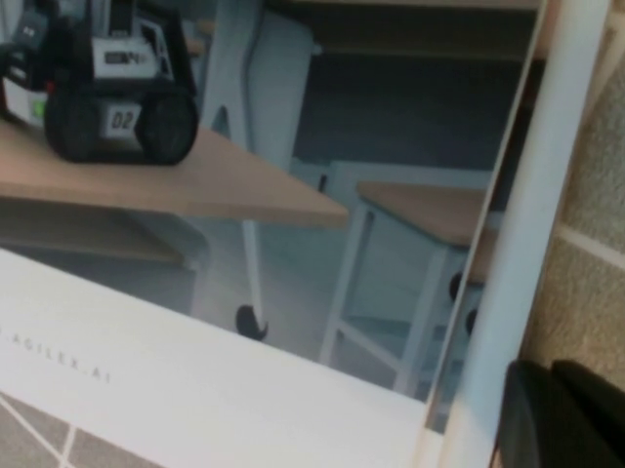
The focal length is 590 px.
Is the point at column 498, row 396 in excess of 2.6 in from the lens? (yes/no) yes
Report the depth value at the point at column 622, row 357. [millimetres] around 124 mm
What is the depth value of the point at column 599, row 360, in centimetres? around 12.6 cm
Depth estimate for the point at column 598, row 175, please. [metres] around 0.120 m
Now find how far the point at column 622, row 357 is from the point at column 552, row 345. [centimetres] around 1.4 cm
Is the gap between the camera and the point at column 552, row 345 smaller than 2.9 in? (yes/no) no
